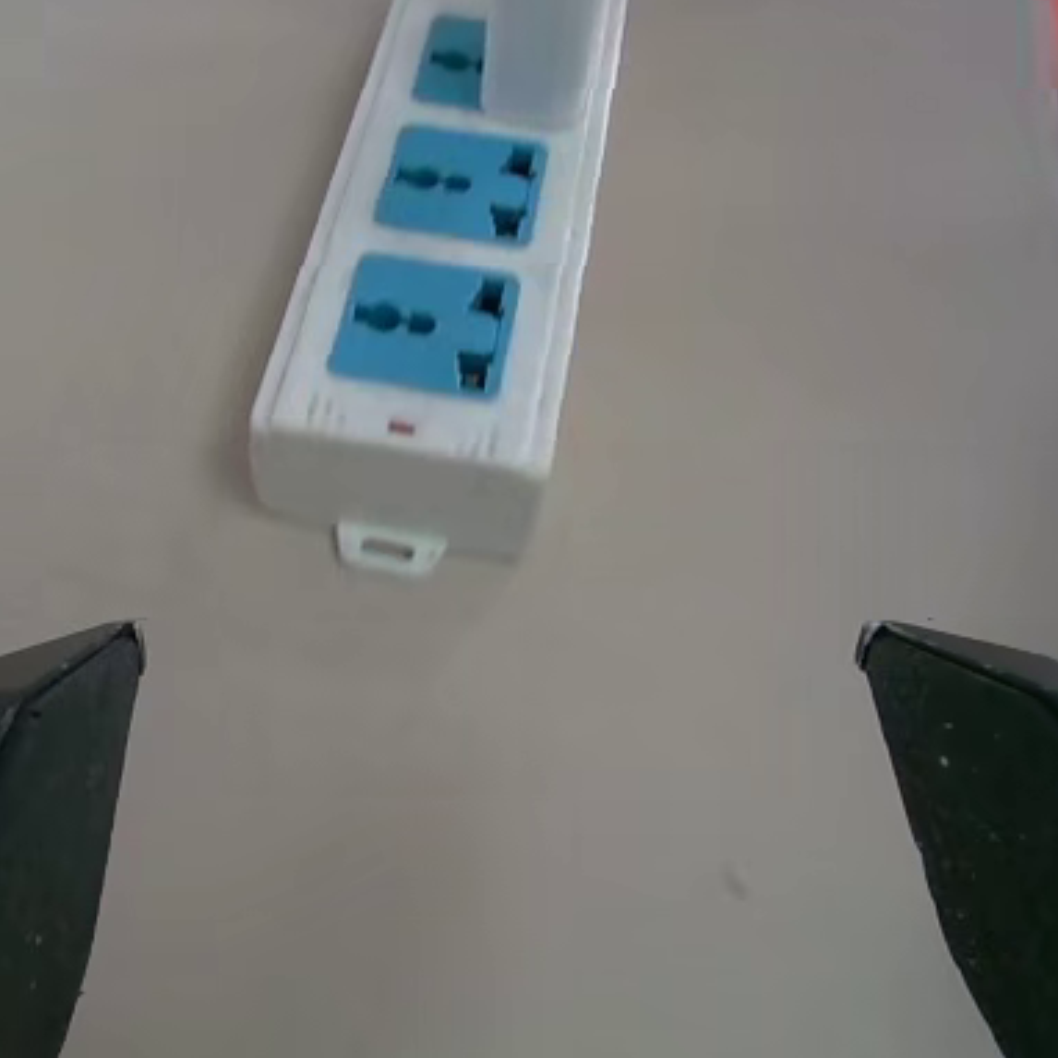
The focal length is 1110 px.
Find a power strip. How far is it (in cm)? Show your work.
Pixel: (416, 369)
Opposite edges: (320, 220), (583, 275)
Apparent size = √((583 - 320)² + (275 - 220)²) = 269 px
Actual size ≈ 5.6 cm
Distance = focal length × actual size / apparent size = 1110 × 5.6 / 269 = 23.1 cm
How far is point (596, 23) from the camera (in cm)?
22.8
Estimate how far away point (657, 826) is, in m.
0.20
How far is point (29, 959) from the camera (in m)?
0.07
